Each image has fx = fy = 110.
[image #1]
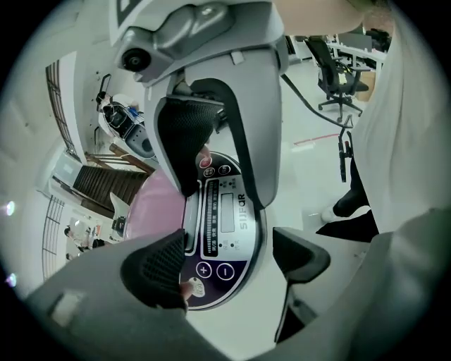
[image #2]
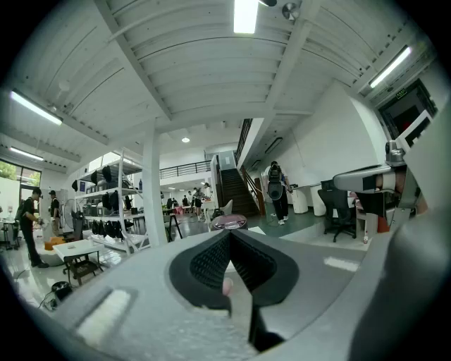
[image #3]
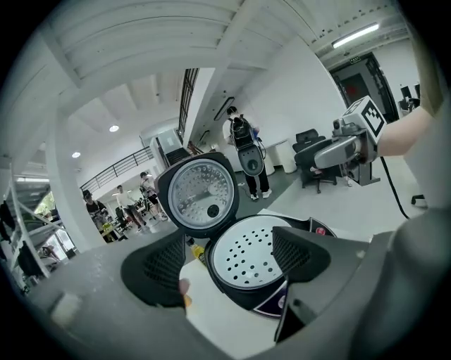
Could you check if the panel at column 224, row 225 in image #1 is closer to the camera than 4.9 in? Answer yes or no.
yes

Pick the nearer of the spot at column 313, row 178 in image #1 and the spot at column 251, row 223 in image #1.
the spot at column 251, row 223 in image #1

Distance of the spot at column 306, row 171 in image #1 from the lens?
37.5 in

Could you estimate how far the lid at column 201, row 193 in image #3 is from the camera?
13.3 in

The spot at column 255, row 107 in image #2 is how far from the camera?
71.4 in

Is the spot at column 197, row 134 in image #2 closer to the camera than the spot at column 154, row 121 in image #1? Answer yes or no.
no

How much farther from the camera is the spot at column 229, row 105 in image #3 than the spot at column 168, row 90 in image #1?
101.5 in

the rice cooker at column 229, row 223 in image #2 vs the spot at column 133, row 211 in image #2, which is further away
the spot at column 133, row 211 in image #2

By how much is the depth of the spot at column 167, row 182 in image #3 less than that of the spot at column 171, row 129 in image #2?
64.5 in

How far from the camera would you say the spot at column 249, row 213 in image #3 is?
63.3 in

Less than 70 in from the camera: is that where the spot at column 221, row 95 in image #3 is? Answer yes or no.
no

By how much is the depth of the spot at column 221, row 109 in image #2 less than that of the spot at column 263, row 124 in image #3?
32.1 in

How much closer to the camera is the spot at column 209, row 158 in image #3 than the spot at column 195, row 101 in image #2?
51.1 in

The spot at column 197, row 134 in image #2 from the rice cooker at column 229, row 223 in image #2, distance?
293.1 in

